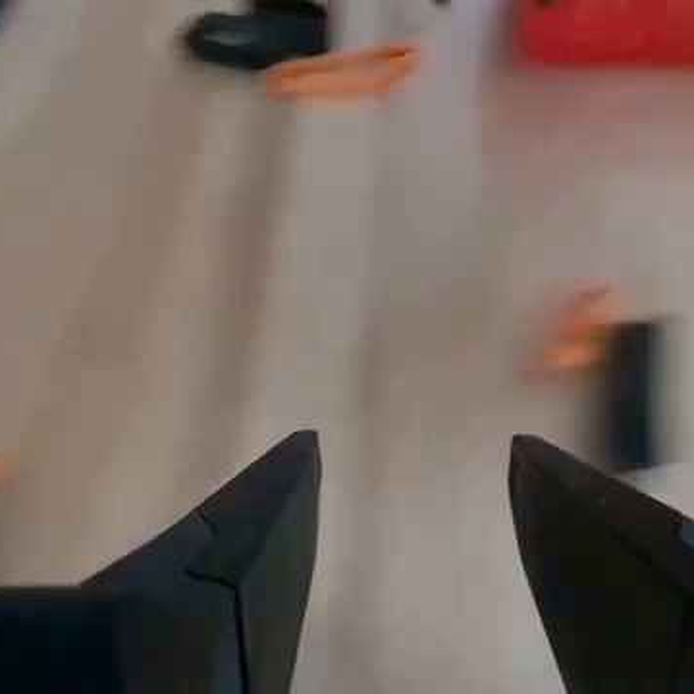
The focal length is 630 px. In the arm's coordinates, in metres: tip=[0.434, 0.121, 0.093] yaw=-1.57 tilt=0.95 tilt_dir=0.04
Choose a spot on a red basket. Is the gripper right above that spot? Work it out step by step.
Red basket: at (664, 29)
Going straight down, the gripper lands at: (414, 589)
Gap right in the image ≈ 0.131 m
Gap up in the image ≈ 0.252 m
Image right, in the arm's axes = (cos(yaw), sin(yaw)) = (cos(-1.57), sin(-1.57)) = (0.001, -1.000)
Image up, in the arm's axes = (-sin(yaw), cos(yaw)) = (1.000, 0.001)
Move = gap right · image right + gap up · image up = 0.131 · (0.001, -1.000) + 0.252 · (1.000, 0.001) = (0.252, -0.131) m
Goal = tip + move = (0.434, 0.121) + (0.252, -0.131) = (0.686, -0.010) m
Length of the move = √(0.252² + (-0.131)²) = 0.284 m
Lined up (within 0.02 m)? 0.284 ≥ 0.02, so no
